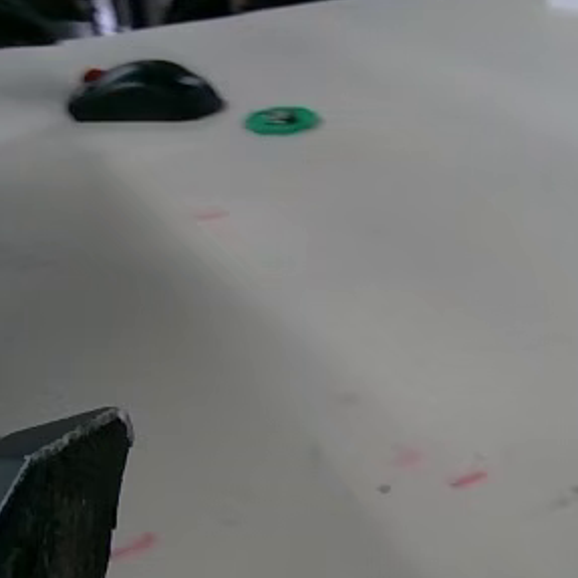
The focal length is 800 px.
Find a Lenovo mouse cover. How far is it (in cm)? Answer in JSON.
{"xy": [139, 89], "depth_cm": 51.4}
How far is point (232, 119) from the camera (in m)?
0.534
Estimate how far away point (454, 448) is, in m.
0.244
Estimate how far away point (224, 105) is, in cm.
56.0
